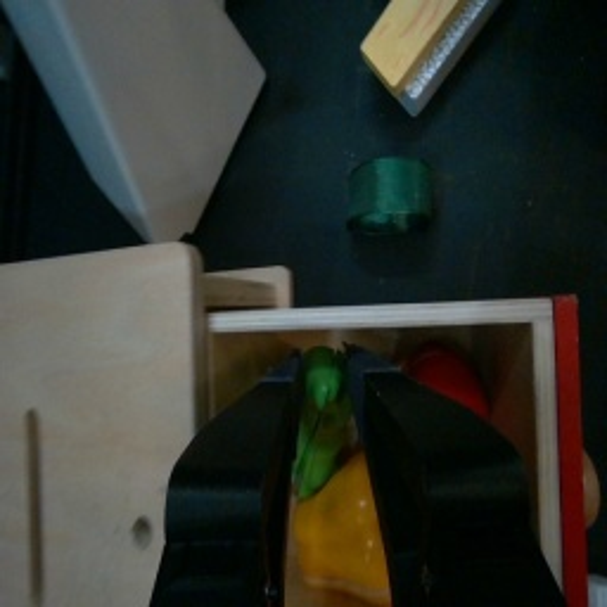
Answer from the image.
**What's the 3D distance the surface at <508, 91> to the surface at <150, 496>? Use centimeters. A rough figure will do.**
roughly 22 cm

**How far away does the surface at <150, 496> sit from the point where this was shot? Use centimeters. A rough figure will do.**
I'd estimate 14 cm.

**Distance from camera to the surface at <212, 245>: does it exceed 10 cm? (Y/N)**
Y

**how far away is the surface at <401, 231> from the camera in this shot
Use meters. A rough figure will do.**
It's roughly 0.21 m from the lens.

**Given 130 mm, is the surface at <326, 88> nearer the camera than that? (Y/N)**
N

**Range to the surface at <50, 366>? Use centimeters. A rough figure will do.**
Close to 15 cm.

